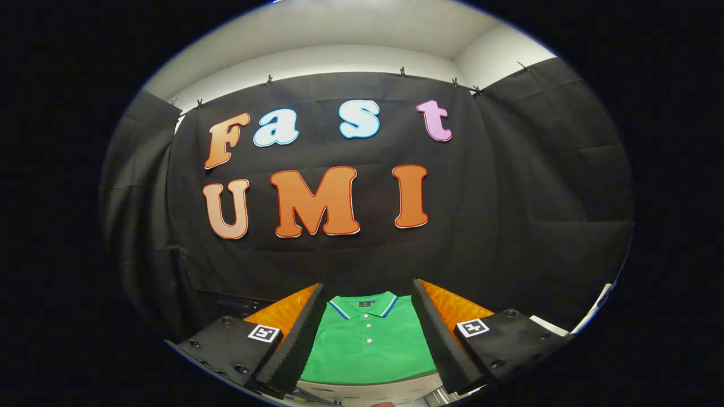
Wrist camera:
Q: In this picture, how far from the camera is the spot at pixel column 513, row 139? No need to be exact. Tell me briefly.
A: Around 698mm.
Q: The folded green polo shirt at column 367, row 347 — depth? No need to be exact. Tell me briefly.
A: Depth: 261mm.
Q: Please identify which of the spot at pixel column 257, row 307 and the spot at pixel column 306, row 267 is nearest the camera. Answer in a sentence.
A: The spot at pixel column 257, row 307 is closest.
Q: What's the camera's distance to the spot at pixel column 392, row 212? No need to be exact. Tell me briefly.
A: About 846mm from the camera.
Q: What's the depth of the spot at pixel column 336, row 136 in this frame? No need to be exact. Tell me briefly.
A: Approximately 822mm.
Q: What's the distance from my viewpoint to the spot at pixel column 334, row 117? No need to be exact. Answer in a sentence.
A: It's about 824mm away.
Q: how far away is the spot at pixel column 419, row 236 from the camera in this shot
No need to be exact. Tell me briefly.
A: About 867mm.
